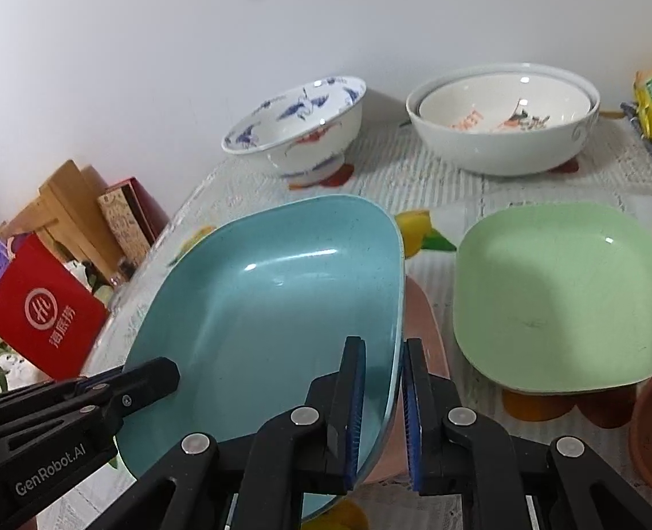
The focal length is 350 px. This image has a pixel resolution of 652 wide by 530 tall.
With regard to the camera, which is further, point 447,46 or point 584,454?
point 447,46

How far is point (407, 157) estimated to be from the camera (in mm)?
376

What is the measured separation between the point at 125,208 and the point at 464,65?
73.1 cm

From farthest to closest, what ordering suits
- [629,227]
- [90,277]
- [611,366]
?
[90,277], [629,227], [611,366]

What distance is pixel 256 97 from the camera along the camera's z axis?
48.9 cm

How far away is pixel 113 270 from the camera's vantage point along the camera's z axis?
0.817 meters

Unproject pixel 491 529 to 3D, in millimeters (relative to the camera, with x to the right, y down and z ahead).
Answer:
(25, 44, 41)

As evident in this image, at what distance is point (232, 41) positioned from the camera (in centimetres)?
43.1

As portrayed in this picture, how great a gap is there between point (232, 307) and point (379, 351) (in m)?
0.093

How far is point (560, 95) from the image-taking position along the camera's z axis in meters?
0.284

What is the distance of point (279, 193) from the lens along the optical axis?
1.370 feet

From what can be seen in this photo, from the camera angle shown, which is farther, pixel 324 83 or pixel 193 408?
pixel 324 83

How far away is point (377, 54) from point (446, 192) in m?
0.224

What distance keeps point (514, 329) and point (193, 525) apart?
0.205 m

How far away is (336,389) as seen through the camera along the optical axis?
0.089 meters

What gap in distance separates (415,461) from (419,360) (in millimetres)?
35

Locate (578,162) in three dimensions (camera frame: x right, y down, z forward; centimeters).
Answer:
(24.4, -10.2, 27.1)

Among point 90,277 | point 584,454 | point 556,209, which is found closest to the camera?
point 584,454

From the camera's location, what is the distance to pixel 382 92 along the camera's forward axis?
0.425m

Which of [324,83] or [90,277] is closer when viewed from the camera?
[324,83]

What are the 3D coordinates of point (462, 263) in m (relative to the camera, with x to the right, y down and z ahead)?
(0.088, -0.001, 0.217)

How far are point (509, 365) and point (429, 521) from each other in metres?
0.101

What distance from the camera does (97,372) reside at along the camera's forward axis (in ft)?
1.061
